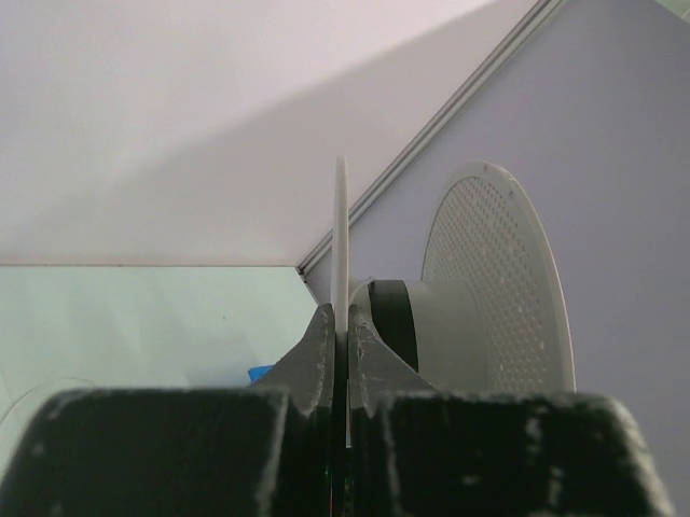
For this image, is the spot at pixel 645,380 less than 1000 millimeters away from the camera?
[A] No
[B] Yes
B
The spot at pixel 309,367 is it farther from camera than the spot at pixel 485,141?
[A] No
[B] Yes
A
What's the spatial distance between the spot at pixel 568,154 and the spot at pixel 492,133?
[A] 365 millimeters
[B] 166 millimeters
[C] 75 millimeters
B
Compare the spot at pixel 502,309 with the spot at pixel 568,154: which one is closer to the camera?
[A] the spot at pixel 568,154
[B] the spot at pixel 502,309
B
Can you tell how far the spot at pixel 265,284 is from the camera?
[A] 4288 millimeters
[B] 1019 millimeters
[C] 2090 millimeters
B
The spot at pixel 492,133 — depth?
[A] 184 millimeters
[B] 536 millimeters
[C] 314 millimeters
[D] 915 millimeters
D
